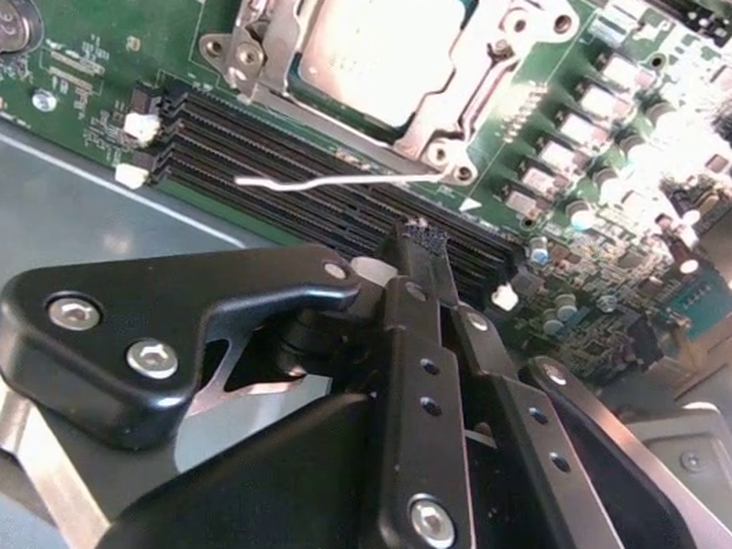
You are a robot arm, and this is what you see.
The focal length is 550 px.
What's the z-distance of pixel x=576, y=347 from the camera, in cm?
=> 24.0 centimetres
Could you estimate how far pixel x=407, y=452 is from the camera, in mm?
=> 71 millimetres
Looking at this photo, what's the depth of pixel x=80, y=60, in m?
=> 0.188 metres
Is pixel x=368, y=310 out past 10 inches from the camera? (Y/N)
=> N
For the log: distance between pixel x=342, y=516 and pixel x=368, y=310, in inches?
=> 2.1 inches
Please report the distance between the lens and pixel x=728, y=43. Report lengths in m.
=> 0.146 metres
